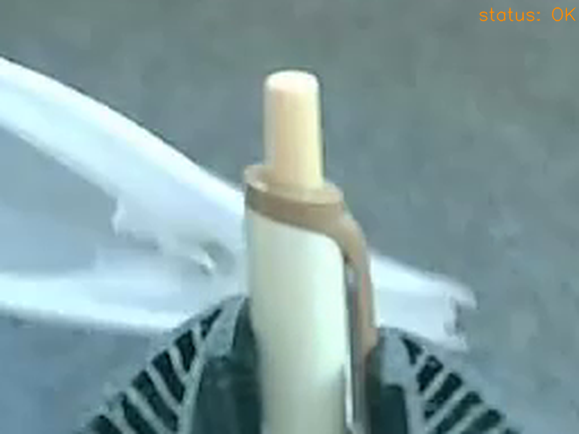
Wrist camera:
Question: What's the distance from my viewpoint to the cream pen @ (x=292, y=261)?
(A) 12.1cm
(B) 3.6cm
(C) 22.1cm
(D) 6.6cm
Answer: A

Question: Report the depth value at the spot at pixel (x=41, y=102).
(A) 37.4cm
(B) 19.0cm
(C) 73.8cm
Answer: B

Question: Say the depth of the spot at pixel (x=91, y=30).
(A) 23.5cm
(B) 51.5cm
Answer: B

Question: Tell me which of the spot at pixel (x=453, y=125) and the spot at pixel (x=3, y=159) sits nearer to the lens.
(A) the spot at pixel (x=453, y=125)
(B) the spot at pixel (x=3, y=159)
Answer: B

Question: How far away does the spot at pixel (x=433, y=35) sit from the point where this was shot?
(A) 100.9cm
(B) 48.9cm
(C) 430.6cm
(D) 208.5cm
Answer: B

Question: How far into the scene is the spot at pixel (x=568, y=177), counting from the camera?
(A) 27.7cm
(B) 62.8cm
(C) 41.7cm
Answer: C

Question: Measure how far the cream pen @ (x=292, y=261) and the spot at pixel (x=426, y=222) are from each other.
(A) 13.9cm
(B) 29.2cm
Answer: B

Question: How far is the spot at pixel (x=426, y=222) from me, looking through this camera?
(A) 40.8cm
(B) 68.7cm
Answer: A

